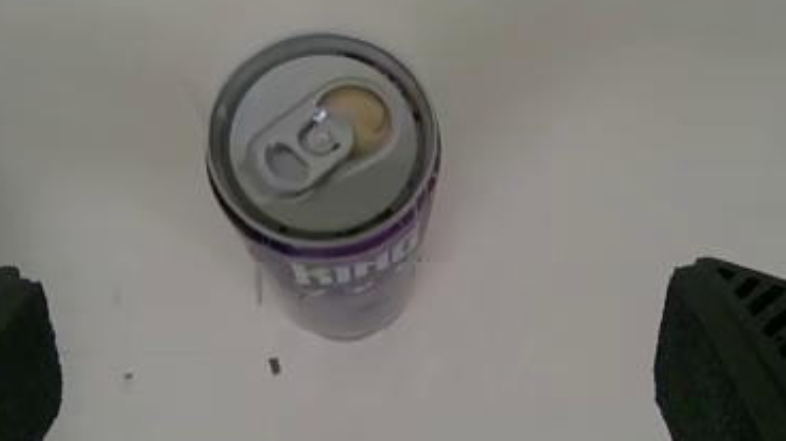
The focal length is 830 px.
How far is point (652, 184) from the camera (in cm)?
35.8
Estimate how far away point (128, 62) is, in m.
0.36
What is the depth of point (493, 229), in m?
0.35
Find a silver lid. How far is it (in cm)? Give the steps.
Position in the image: (322, 143)
Edge pixels: (235, 178), (411, 107)
Apparent size = √((411 − 235)² + (178 − 107)²) = 190 px
True size ≈ 4.4 cm
Depth = focal length × true size ÷ apparent size = 830 × 4.4 ÷ 190 = 19.2 cm
